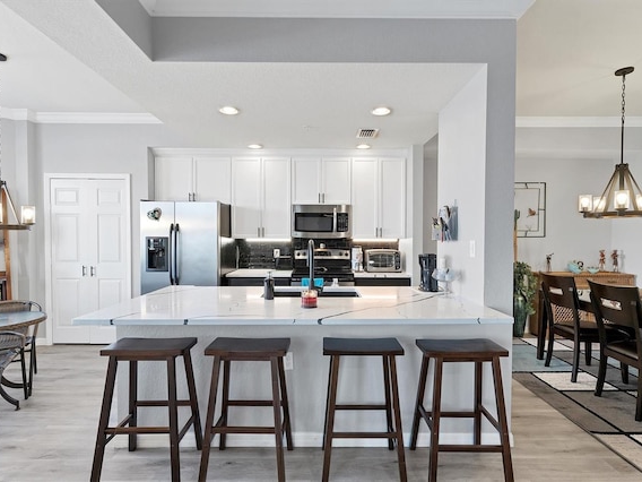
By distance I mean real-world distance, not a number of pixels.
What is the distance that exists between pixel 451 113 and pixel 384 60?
85 cm

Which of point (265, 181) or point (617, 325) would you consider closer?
point (617, 325)

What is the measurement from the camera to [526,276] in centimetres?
503

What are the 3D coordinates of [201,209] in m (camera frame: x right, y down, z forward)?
(-1.30, -0.34, 4.28)

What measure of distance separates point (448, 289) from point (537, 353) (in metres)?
2.07

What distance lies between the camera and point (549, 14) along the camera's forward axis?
2.53m

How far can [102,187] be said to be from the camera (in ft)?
15.3

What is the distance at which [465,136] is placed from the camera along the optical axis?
107 inches

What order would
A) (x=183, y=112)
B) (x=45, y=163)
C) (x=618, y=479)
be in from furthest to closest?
(x=45, y=163) → (x=183, y=112) → (x=618, y=479)

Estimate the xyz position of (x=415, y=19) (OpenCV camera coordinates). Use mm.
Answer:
(578, -1352, 2385)

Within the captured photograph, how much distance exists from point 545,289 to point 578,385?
95 centimetres

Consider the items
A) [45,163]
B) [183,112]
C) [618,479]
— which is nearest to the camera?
[618,479]

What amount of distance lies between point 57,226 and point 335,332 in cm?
396

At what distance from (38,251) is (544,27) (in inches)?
216

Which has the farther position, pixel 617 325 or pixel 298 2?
pixel 617 325

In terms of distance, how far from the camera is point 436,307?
2.44 m

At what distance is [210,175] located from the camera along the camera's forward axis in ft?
15.7

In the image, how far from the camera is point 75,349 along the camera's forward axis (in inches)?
179

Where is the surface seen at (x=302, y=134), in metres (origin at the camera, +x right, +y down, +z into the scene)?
(-0.19, -1.09, 4.00)

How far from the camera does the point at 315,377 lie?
2.46 m

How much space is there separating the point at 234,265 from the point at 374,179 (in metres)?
2.05

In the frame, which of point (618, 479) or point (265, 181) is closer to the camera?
point (618, 479)

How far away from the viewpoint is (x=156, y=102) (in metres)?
3.07
